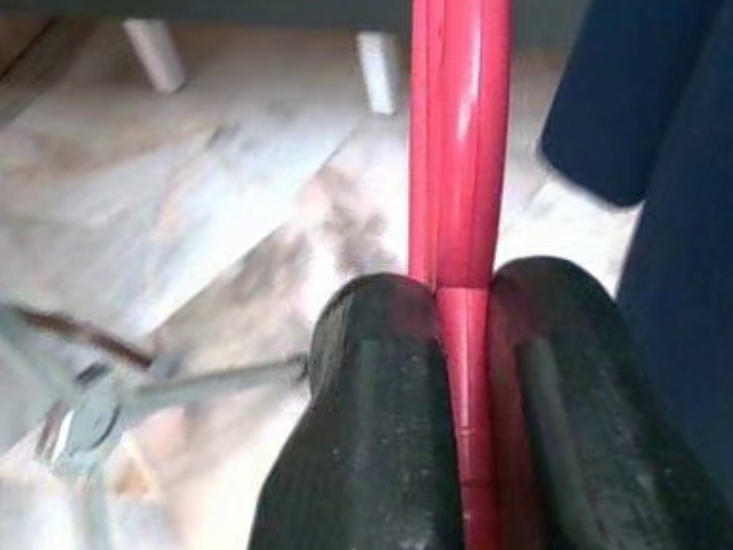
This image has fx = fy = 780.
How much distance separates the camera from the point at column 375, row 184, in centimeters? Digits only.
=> 108.3
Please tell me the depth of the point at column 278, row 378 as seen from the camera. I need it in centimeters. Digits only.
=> 91.3
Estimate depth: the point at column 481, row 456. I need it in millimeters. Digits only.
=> 87
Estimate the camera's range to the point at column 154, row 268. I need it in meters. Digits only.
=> 1.063
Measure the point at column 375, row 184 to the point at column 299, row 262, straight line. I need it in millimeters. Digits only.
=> 161
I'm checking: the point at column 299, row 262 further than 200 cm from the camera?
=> no
